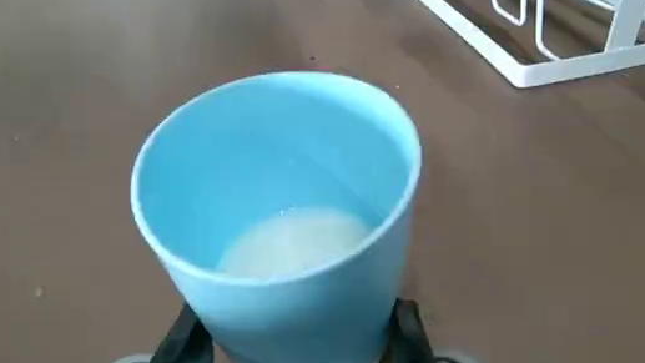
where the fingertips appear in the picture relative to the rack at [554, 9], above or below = below
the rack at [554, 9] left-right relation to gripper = right
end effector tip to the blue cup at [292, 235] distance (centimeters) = 2.7
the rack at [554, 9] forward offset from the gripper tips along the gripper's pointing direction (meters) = 0.229
